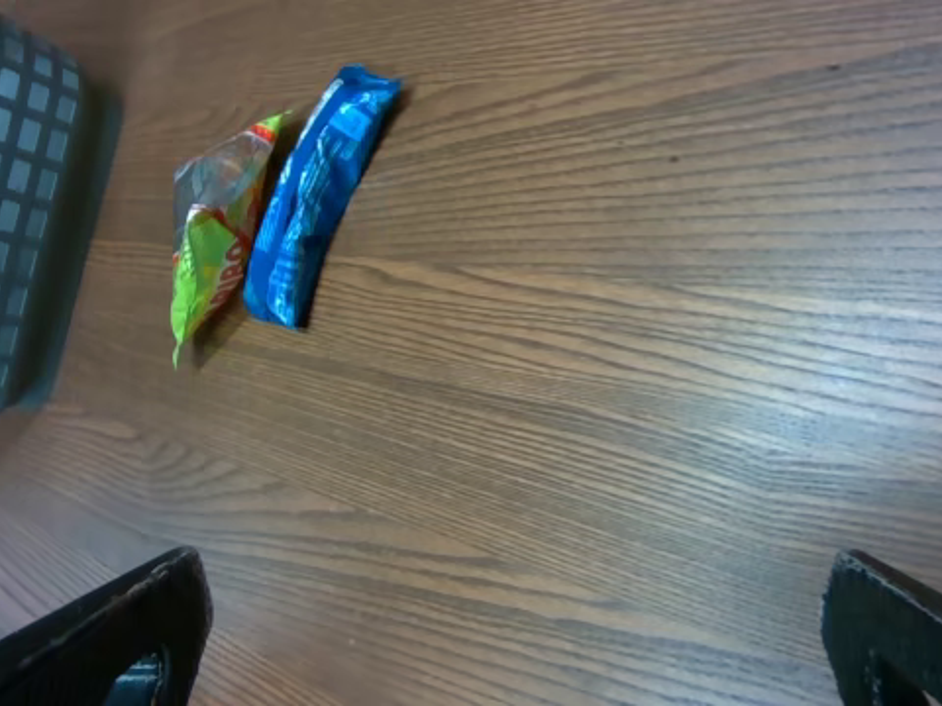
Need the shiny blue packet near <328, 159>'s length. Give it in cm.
18.9

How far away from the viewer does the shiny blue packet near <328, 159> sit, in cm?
42.7

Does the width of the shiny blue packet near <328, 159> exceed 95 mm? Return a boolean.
False

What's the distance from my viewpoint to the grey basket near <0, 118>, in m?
0.520

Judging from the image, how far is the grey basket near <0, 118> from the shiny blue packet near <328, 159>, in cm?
31.9

